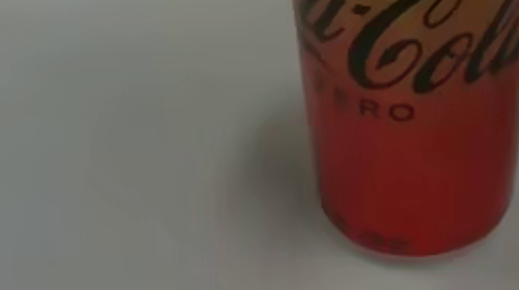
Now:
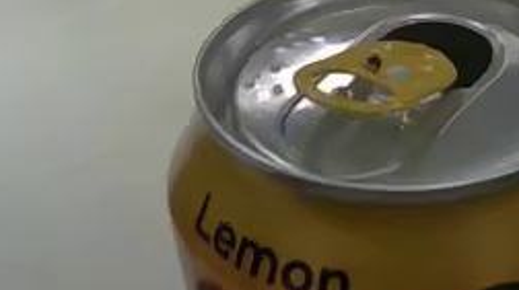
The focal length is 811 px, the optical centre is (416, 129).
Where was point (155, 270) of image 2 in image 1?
[213, 63]
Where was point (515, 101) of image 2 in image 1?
out of view
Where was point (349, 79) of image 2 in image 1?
out of view
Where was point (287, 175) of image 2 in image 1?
out of view
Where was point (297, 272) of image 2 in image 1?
out of view
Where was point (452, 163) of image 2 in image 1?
out of view
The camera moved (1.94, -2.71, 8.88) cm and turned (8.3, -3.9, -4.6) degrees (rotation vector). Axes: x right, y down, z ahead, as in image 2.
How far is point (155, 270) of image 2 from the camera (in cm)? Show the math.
In image 1: (213, 63)
Lens distortion: small
Without the rotation = (213, 63) rotated by (-8.3, 3.9, 4.6) degrees = (272, 167)
Shift in x = 272 − 155 = 117 px
Pixels from centre = 272 − 416 = -144 px
Depth = (focal length × move right − pixels from centre × move ahead) ÷ shift = (811 × 1.94 − (-144) × 8.88) ÷ 117 = (1573.34 − (-1278.72)) ÷ 117 = 2852.06 ÷ 117 = 24.4 cm
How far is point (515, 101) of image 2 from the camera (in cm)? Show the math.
In image 1: out of view, so can't triangulate
Depth ≈ 10.4 cm
